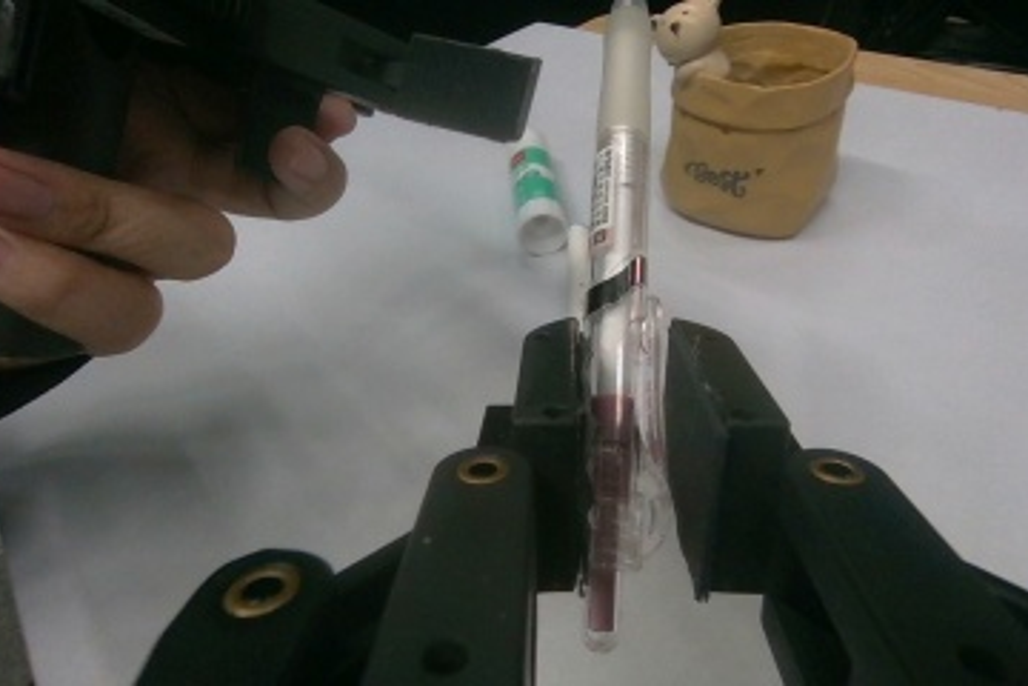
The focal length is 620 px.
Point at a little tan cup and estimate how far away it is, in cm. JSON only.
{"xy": [763, 130], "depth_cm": 26.0}
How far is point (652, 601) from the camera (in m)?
0.185
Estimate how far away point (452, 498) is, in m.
0.065
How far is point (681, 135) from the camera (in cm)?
28.8
